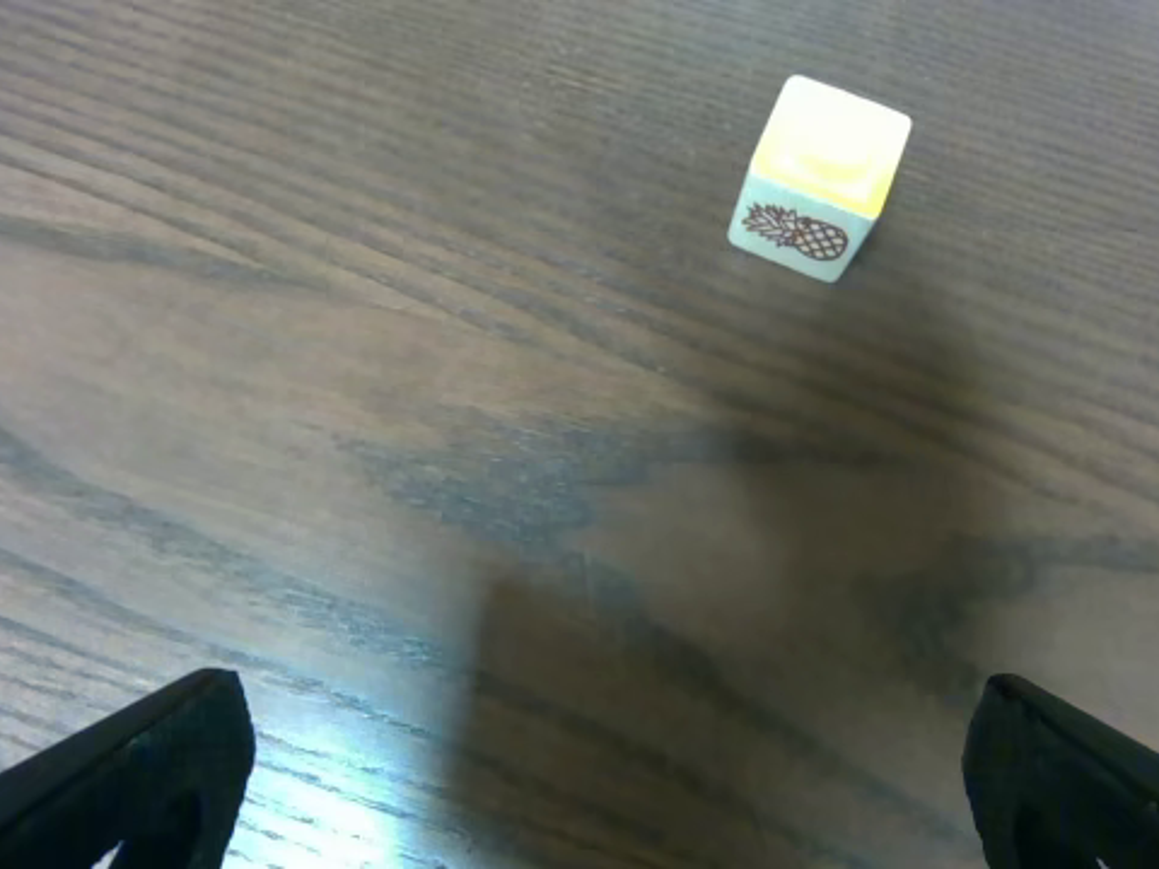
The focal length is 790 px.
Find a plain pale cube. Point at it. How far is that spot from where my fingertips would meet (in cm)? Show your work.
Where the fingertips would meet: at (595, 713), depth ≈ 9.5 cm
Plain pale cube: at (834, 136), depth ≈ 17.1 cm
Forward = object depth - fingertip depth = 17.1 - 9.5 = 7.6 cm
Right of the fingertips ≈ 5.1 cm
Down from the fingertips ≈ -9.9 cm
Distance = √(forward² + right² + down²) = √(7.6² + 5.1² + (-9.9)²) = 13.5 cm
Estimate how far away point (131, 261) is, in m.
0.192
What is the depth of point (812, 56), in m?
0.216
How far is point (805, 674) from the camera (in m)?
0.168
